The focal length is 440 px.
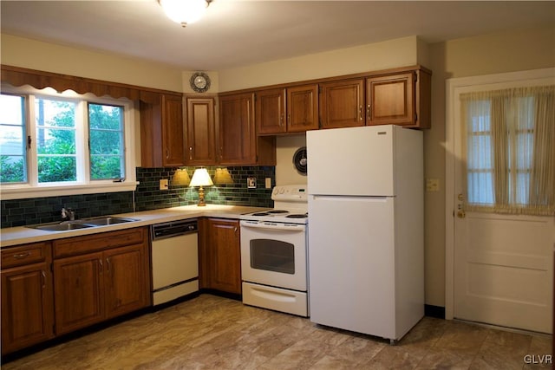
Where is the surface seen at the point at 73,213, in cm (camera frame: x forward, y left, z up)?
(384, 177, -25)

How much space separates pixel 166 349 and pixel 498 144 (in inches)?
116

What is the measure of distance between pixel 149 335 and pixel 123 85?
2.21 m

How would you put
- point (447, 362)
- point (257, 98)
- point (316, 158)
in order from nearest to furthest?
point (447, 362)
point (316, 158)
point (257, 98)

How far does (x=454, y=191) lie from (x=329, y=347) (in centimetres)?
163

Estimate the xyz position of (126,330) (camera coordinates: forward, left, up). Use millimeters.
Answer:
(3555, 1215, -1169)

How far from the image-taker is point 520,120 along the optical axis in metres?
3.36

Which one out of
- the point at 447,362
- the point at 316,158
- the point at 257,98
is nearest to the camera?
the point at 447,362

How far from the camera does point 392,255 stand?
3.17 meters

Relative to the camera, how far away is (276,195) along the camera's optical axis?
4465 mm

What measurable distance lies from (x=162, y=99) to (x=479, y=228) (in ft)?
10.3

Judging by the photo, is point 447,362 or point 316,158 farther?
point 316,158

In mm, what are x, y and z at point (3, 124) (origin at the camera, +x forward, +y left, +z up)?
(3512, 2170, 481)

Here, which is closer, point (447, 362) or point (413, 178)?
point (447, 362)

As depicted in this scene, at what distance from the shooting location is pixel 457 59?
11.9 feet

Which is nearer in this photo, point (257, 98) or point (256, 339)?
point (256, 339)

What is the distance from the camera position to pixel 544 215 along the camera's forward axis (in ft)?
10.9

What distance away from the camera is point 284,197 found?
14.4 feet

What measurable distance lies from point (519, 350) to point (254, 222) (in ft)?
7.43

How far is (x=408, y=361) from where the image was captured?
296 centimetres

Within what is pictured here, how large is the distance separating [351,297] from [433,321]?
0.84m

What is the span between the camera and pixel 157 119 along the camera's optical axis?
441 centimetres

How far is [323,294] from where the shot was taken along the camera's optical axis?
3516mm
